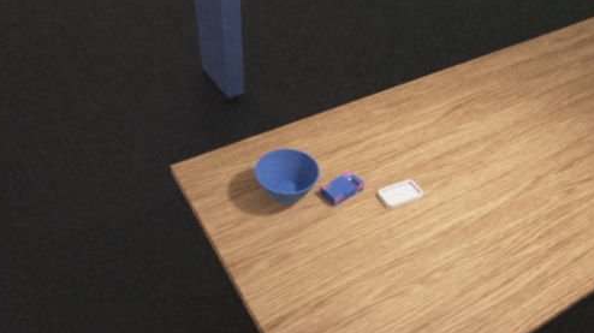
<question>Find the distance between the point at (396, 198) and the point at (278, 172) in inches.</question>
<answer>11.7</answer>
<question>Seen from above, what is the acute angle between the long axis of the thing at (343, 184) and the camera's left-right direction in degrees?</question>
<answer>39</answer>
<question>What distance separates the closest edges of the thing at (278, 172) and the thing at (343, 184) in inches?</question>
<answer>1.0</answer>
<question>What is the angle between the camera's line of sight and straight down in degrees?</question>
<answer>46</answer>
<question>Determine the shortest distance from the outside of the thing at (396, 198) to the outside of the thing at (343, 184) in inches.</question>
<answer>1.5</answer>
